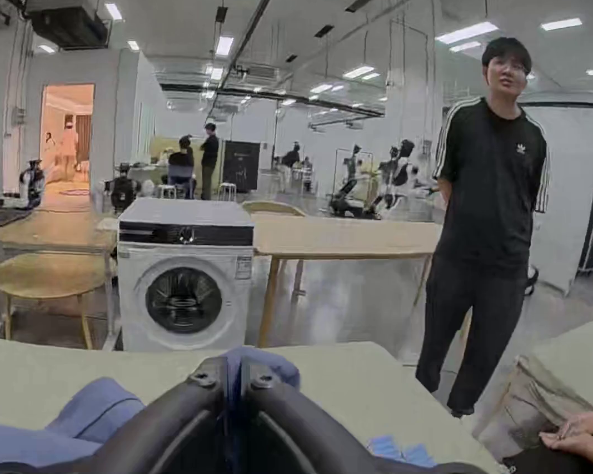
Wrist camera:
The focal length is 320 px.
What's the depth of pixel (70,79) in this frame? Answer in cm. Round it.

440

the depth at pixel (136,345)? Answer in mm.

1278

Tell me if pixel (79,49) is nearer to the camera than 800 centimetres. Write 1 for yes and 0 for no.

1

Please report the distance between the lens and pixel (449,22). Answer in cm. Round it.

571

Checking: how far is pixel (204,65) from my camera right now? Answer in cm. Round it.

736

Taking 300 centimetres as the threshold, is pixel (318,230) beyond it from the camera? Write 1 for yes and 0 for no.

0

